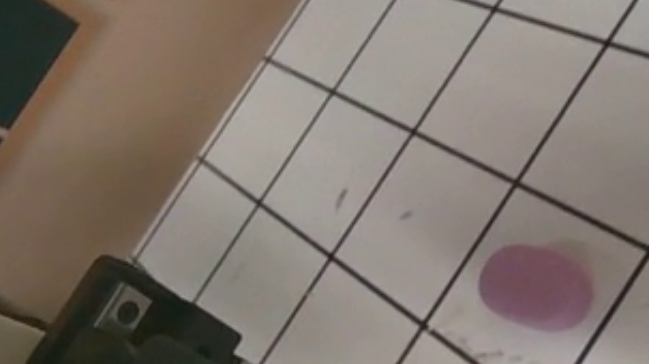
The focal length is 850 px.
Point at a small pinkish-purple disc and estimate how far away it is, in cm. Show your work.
Position in the image: (536, 287)
Edges: (485, 266), (589, 307)
Span in pixels = sqrt((589 - 485)^2 + (307 - 266)^2) = 112 px
Physical span ≈ 5.9 cm
Distance = focal length * physical span / span in pixels = 850 * 5.9 / 112 = 44.8 cm
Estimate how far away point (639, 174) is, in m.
0.455
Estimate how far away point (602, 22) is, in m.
0.513
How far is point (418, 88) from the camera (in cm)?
58.5
